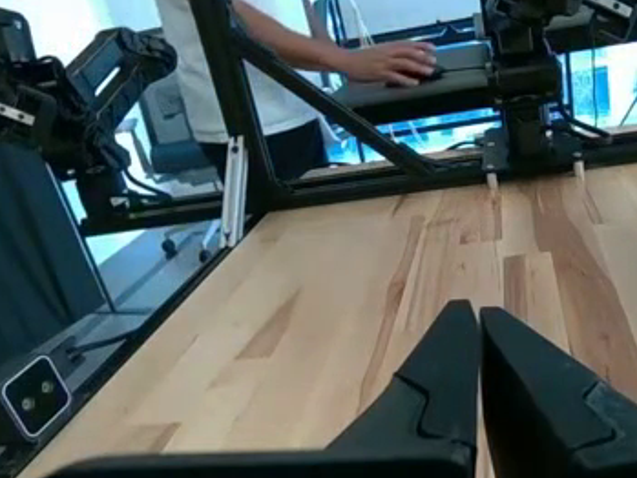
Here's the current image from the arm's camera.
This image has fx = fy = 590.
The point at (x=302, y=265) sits 63.3 centimetres from the camera.
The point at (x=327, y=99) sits 75.0 centimetres from the camera.
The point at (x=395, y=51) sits 117.1 centimetres from the camera.
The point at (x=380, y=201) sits 76.0 centimetres from the camera.
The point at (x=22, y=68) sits 77.9 centimetres from the camera.
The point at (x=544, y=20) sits 52.5 centimetres from the camera.
